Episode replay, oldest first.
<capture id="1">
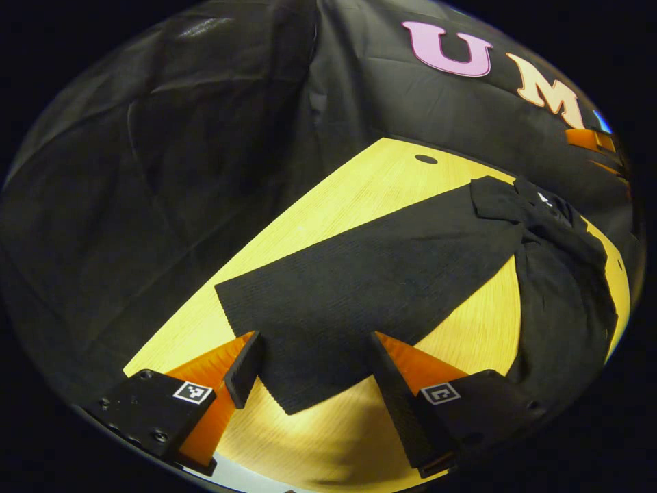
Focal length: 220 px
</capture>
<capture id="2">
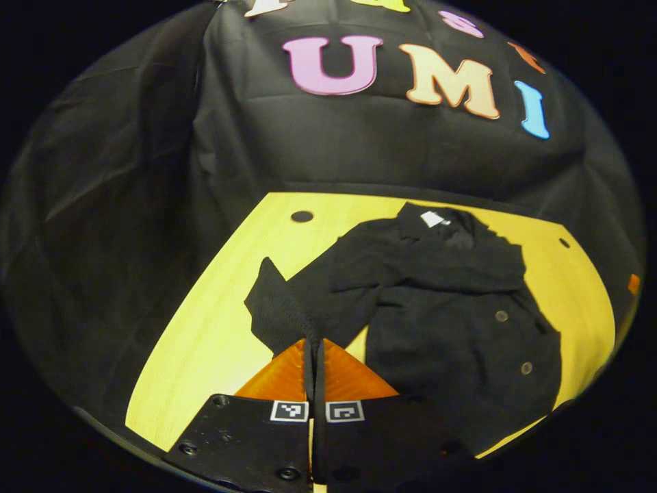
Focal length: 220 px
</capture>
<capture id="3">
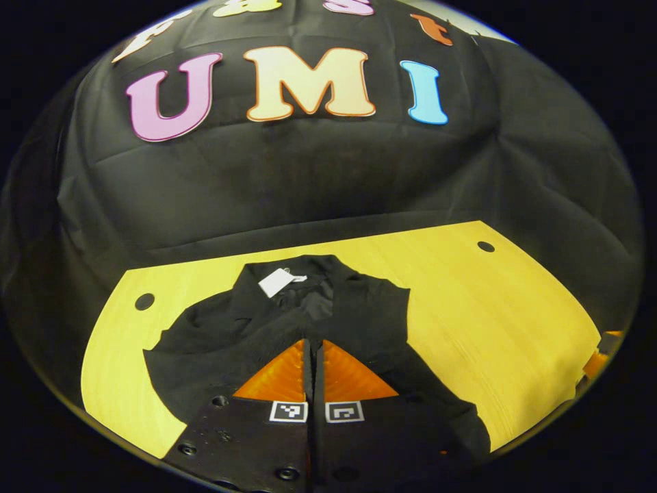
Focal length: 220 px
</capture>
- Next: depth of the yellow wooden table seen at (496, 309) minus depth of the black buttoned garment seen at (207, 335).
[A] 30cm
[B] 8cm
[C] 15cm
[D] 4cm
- [D]
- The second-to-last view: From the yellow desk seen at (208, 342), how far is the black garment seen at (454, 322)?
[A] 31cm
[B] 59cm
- [A]
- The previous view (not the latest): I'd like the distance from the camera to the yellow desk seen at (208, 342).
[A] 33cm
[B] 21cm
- [B]
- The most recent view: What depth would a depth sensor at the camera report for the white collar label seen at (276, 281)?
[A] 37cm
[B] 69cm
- [A]
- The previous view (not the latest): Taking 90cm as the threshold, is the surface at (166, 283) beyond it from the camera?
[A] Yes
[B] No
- [B]
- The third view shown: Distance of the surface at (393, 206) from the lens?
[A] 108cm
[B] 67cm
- [B]
